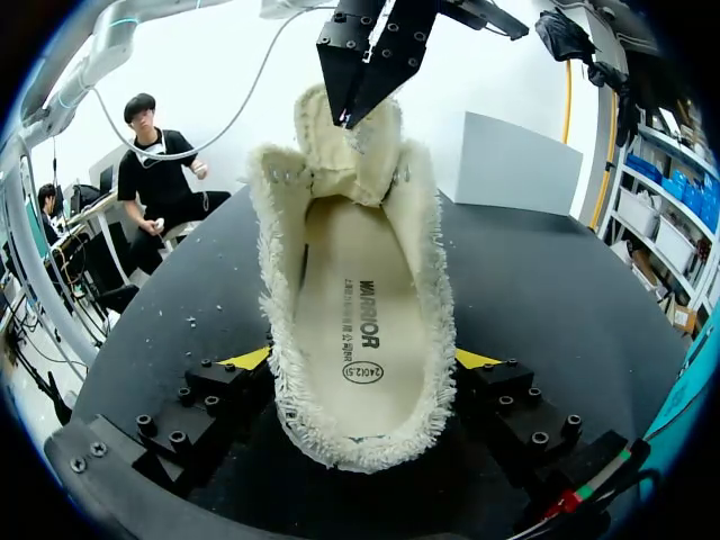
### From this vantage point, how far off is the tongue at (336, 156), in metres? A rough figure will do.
0.15

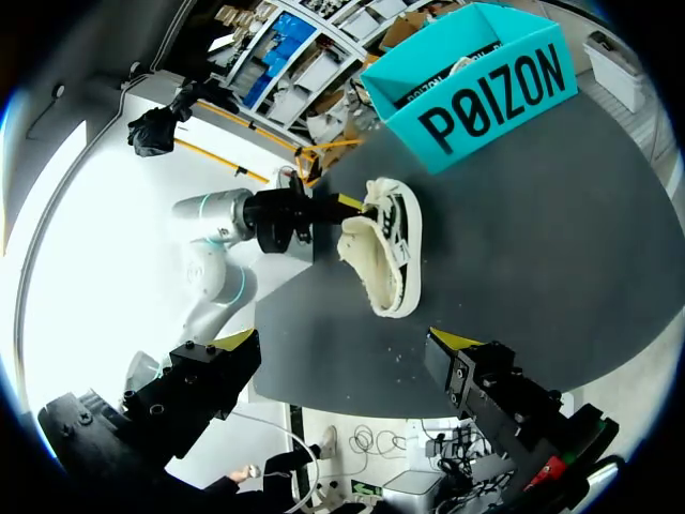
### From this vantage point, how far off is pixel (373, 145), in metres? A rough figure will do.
0.57

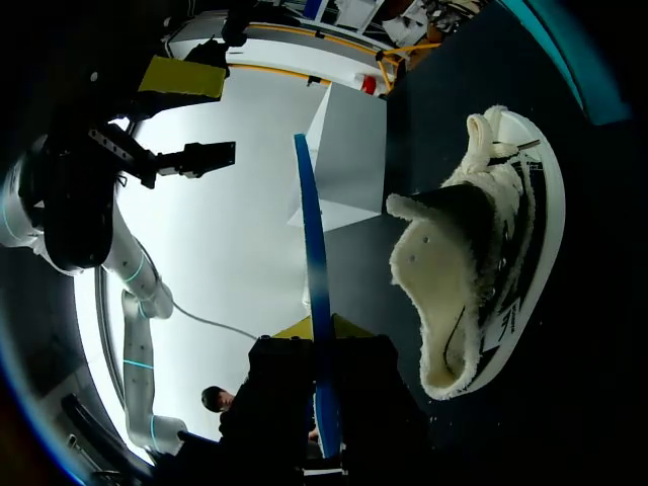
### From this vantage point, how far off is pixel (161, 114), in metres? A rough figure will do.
1.26

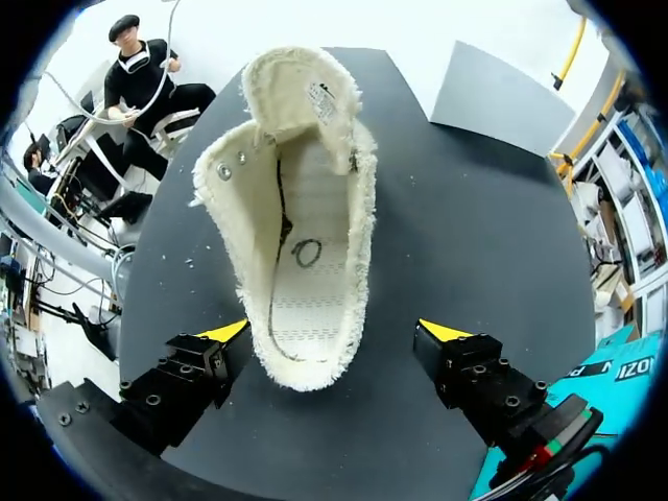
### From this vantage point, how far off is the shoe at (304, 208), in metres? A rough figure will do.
0.19

